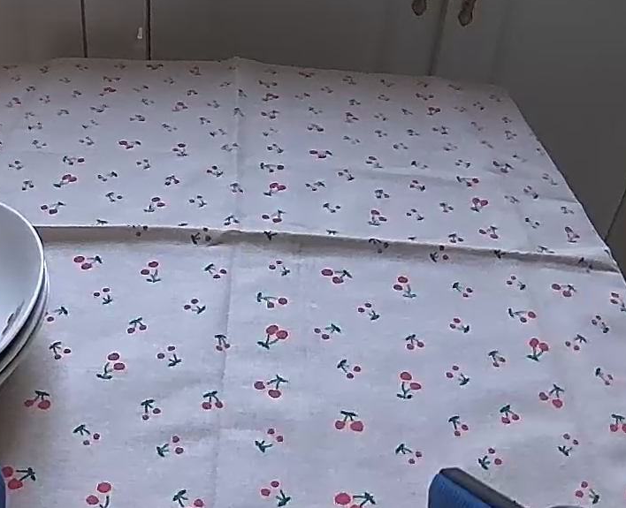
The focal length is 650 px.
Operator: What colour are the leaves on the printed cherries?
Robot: Dark green
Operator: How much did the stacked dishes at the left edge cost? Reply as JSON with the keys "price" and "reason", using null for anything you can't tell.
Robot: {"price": null, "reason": "The photo doesn't show what the dishes cost."}
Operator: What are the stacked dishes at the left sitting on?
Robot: The cloth with the cherry pattern
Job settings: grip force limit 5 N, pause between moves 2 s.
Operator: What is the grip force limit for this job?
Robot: The grip force limit is 5 N.
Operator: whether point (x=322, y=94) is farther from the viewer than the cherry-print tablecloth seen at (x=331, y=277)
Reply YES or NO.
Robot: YES
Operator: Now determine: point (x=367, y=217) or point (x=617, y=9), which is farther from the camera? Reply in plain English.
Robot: Point (x=617, y=9).
